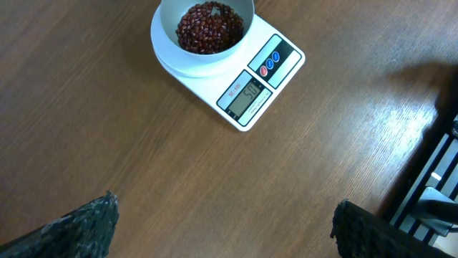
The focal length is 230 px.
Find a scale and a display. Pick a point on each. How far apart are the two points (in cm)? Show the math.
Scale: at (239, 82), depth ≈ 34.2 cm
Display: at (250, 92), depth ≈ 34.3 cm
Gap in the image plane ≈ 2.2 cm
Depth gap = 34.3 − 34.2 = 0.1 cm
Distance = √(gap in the image plane² + depth gap²) = √(2.2² + 0.1²) = 2.2 cm
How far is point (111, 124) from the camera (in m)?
0.362
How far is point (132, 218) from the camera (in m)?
0.339
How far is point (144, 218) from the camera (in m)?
0.339
